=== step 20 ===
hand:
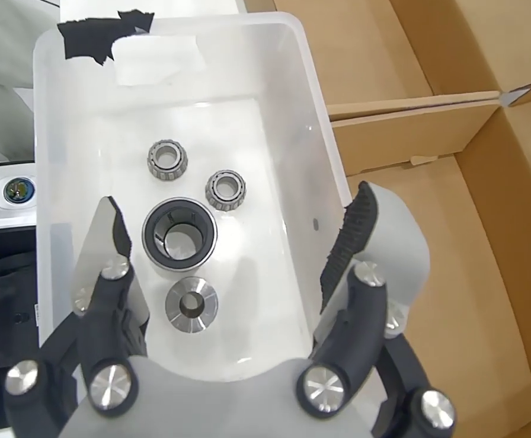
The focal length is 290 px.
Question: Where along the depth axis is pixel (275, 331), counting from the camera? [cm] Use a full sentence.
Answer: In this image, the depth of pixel (275, 331) is roughly 26.4 cm.

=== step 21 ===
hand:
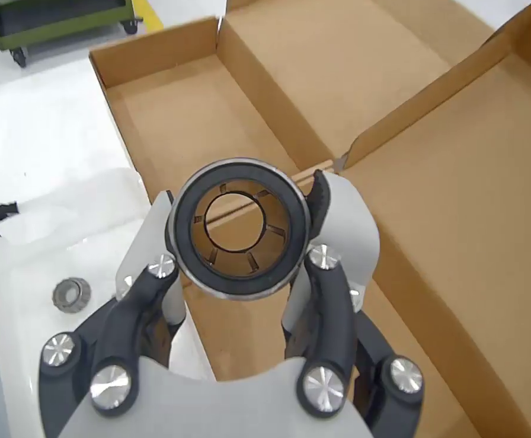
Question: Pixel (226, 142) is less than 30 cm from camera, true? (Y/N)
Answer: N

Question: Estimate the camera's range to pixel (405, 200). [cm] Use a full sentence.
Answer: The depth at pixel (405, 200) is 29.3 cm.

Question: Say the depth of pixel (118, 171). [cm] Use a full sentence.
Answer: The z-distance from the camera to pixel (118, 171) is 26.1 cm.

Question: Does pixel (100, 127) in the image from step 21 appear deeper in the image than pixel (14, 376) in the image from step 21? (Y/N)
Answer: Y

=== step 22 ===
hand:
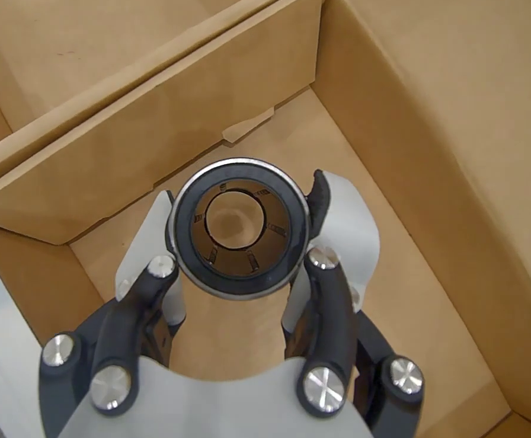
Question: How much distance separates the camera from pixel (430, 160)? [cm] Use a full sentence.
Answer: From where the picture was taken, pixel (430, 160) is about 14.4 cm away.

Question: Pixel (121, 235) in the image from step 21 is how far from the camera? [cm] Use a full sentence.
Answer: The camera's distance to pixel (121, 235) in the image from step 21 comes out to 33.2 cm.

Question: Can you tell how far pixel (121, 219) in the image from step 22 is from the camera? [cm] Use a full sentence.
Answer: The distance between the lens and pixel (121, 219) in the image from step 22 is 18.3 cm.

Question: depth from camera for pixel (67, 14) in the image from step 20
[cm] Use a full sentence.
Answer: Seen from the camera, pixel (67, 14) in the image from step 20 lies at a depth of 26.6 cm.

